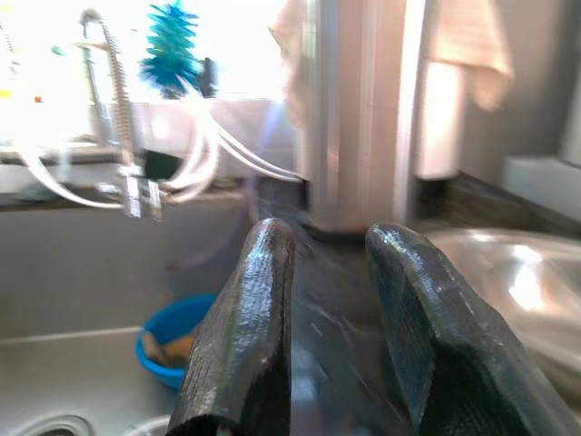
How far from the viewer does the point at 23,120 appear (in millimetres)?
476

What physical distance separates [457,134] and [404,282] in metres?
0.46

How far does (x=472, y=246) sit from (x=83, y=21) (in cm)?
50.2

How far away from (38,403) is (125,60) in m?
0.46

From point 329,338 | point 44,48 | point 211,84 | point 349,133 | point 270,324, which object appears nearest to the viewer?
point 270,324

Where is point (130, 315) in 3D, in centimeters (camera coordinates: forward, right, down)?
(58.8, -25.6, 17.0)

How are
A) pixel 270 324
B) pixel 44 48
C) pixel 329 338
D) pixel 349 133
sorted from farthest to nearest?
pixel 44 48 → pixel 349 133 → pixel 329 338 → pixel 270 324

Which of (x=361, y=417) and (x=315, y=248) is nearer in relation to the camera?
(x=361, y=417)

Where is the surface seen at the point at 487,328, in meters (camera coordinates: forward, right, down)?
(0.059, 0.033, 0.019)

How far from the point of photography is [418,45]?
31.1 centimetres

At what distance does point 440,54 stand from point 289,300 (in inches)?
17.32

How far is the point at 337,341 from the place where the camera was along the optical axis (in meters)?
0.23

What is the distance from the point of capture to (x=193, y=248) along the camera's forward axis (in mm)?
550

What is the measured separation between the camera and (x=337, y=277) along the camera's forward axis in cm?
30.2

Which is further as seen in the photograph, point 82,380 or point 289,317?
point 82,380

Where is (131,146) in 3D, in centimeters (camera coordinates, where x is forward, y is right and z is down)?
(36.4, -15.7, -6.5)

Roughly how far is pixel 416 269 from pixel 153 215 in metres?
0.34

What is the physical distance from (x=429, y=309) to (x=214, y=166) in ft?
1.17

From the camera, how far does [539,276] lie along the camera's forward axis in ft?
0.72

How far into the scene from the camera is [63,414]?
0.47 metres

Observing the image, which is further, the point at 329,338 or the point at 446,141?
the point at 446,141

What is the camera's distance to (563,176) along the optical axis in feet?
1.55

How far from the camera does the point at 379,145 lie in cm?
33.7
